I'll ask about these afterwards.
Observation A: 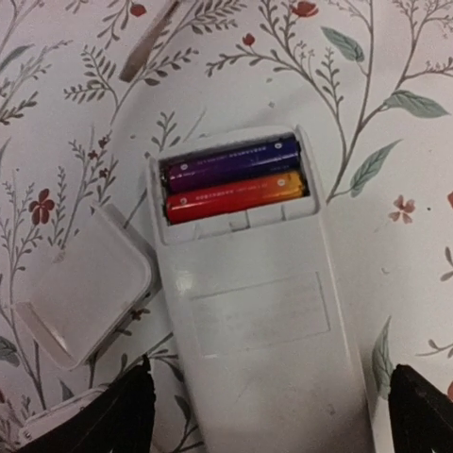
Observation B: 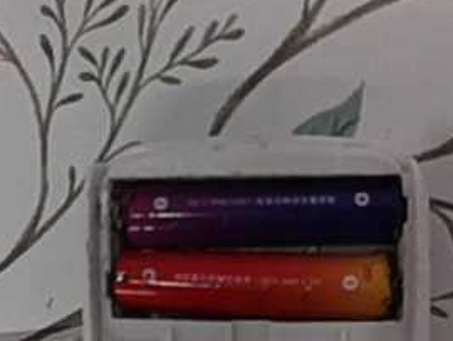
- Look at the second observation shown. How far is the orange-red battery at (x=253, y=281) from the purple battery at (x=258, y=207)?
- 11 mm
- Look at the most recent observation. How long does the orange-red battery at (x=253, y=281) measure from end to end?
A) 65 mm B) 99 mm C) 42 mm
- C) 42 mm
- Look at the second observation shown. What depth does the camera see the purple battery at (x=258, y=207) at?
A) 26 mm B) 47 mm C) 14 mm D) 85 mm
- D) 85 mm
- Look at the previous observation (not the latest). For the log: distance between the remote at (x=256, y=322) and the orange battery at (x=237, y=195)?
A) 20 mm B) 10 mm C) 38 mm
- C) 38 mm
